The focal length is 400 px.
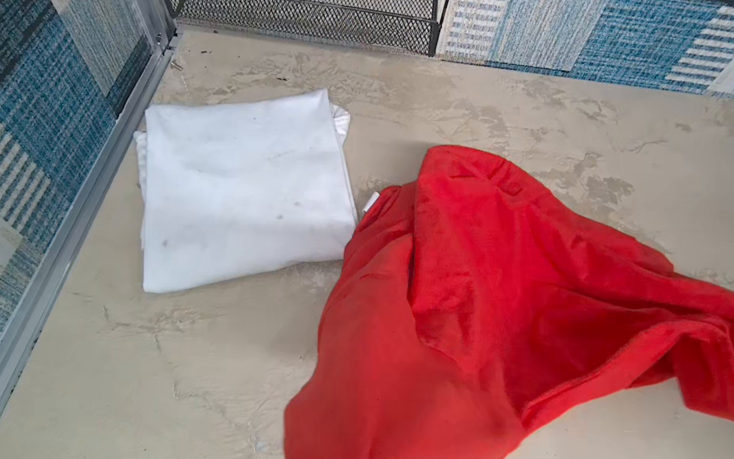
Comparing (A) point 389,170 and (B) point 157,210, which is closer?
(B) point 157,210

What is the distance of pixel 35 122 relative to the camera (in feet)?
1.414

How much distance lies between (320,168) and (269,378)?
22.2cm

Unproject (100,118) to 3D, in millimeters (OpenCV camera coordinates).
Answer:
(-361, -140, 537)

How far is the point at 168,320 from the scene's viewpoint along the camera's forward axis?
38.6 cm

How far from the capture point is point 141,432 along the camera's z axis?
1.100 ft

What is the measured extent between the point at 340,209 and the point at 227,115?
18.6cm

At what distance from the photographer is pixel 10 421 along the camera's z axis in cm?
33.1

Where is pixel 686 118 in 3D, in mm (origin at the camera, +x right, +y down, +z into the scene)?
(455, -147, 587)

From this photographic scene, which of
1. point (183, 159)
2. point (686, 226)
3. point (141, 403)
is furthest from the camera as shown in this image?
point (686, 226)

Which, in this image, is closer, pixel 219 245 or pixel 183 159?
pixel 219 245

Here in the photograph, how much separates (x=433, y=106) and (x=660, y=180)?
1.001 ft

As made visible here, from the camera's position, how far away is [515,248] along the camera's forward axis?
1.338 ft

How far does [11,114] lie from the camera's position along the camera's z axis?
0.401m

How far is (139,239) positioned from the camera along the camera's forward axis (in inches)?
16.76

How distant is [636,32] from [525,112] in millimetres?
189

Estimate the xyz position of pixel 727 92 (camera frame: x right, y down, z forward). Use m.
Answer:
(0.548, -0.193, 0.630)

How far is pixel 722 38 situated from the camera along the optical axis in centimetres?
57.4

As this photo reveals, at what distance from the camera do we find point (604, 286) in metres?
0.380

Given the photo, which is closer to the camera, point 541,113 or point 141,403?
point 141,403

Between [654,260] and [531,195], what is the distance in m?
0.131

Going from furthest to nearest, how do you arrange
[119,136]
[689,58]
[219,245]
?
[689,58]
[119,136]
[219,245]

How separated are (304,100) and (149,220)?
230mm
